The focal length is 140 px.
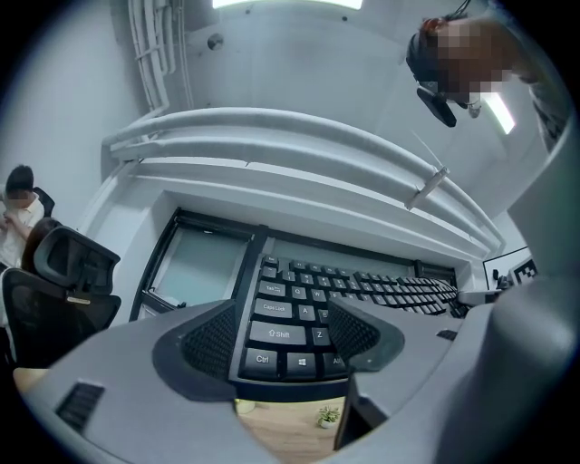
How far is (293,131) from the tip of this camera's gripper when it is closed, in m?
0.76

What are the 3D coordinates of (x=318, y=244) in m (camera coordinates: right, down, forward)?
(0.270, 0.098, 1.150)

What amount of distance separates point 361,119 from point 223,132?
5.293 ft

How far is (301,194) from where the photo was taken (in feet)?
3.28

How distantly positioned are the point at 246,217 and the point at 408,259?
5.380ft

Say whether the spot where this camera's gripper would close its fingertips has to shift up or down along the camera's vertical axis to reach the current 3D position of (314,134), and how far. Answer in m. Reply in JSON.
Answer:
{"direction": "up", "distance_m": 0.557}

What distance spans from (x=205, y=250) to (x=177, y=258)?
0.29m

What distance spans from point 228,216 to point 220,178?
32.0cm

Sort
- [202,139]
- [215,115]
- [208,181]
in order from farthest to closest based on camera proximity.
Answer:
1. [208,181]
2. [202,139]
3. [215,115]

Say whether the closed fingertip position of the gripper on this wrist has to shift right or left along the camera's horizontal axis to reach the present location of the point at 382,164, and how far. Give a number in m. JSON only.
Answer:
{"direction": "right", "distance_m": 0.571}

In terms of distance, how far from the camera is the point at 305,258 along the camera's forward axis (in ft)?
3.73

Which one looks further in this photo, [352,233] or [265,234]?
[265,234]

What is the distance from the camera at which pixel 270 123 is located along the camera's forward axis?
590 millimetres

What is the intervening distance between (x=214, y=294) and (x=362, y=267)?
1.28 meters

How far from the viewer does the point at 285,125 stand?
23.18 inches

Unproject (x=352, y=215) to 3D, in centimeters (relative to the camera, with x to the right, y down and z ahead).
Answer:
(49.7, -13.4, 96.6)

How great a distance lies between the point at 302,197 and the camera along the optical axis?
1.00 m

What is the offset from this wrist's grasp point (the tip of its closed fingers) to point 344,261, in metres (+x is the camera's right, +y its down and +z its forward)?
(0.504, 0.201, 1.034)

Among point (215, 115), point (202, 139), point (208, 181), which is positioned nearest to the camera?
point (215, 115)

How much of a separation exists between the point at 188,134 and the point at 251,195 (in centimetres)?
69.3

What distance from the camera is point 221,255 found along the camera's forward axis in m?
1.09

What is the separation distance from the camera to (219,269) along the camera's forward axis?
1.03 metres

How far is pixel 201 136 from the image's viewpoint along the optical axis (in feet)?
2.46

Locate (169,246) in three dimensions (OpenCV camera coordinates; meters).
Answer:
(-1.109, 0.124, 1.047)

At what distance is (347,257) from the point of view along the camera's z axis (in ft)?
3.81

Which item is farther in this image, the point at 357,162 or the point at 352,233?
the point at 352,233
